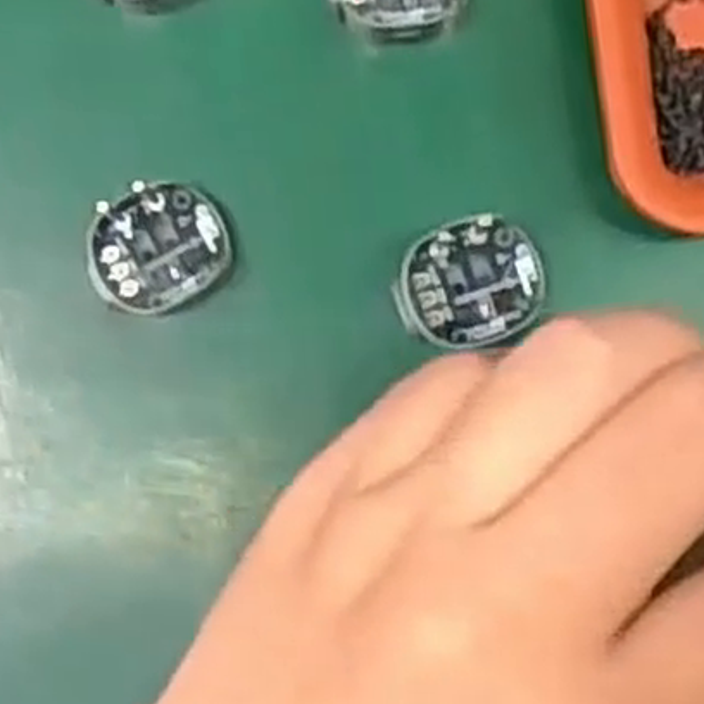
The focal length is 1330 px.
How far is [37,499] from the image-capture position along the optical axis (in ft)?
0.910

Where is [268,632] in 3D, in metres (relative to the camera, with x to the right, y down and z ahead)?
(-0.014, 0.047, 0.220)

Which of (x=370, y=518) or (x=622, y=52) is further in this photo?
(x=622, y=52)

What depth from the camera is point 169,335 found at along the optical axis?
0.279m

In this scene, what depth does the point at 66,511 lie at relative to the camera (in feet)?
0.908

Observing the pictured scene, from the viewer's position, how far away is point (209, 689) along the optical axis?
0.227 meters

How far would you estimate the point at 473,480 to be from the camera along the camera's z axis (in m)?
0.204

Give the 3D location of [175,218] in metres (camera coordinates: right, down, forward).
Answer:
(-0.036, -0.027, 0.269)

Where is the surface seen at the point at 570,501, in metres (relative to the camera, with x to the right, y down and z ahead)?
(0.031, 0.022, 0.195)

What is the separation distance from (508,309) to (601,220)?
2.8cm

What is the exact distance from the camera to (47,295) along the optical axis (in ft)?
0.921

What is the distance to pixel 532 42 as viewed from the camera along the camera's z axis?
10.94 inches

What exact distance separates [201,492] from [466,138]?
0.297 feet

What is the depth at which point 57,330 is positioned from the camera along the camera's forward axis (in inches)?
11.05

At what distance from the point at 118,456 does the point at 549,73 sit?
118 mm

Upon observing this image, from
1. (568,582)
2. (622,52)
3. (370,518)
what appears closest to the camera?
(568,582)

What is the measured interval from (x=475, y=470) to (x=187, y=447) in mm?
90

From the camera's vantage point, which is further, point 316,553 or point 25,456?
point 25,456

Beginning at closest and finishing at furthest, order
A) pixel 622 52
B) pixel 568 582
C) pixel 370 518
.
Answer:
pixel 568 582 < pixel 370 518 < pixel 622 52

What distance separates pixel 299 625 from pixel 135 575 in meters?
0.069

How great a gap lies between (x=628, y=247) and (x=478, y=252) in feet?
0.103

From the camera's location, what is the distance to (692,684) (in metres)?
0.194

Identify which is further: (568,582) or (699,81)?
(699,81)
